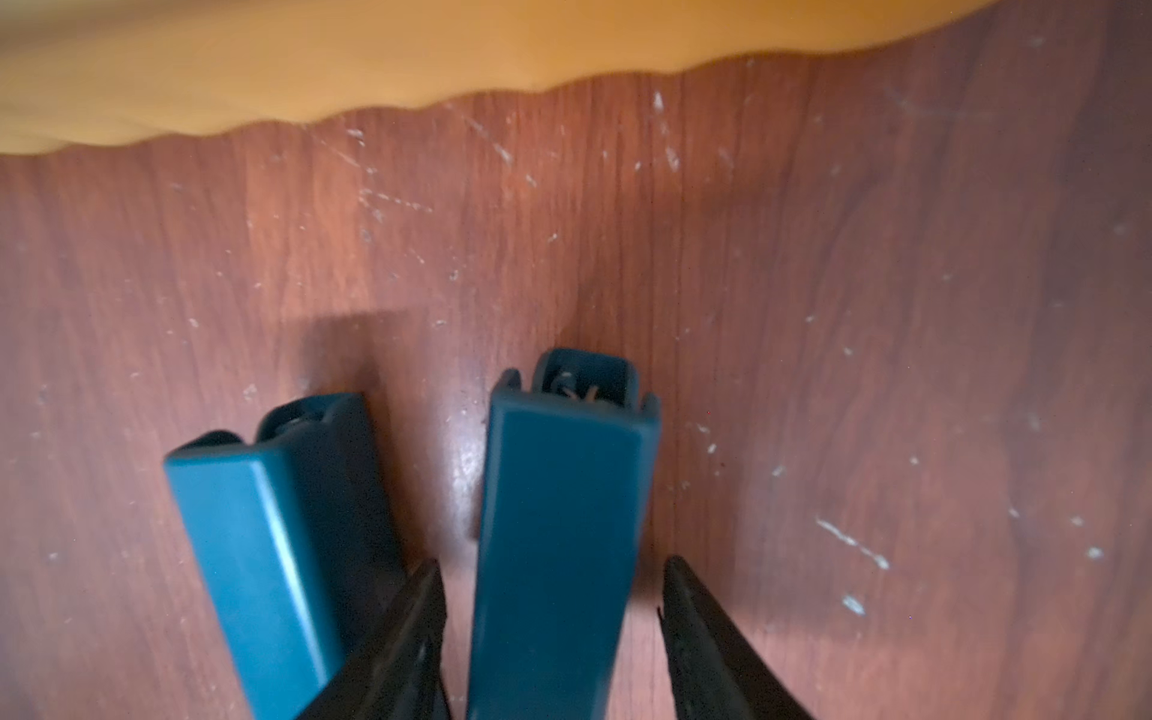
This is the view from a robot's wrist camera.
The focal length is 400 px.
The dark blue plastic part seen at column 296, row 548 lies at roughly 0.08 meters from the camera.
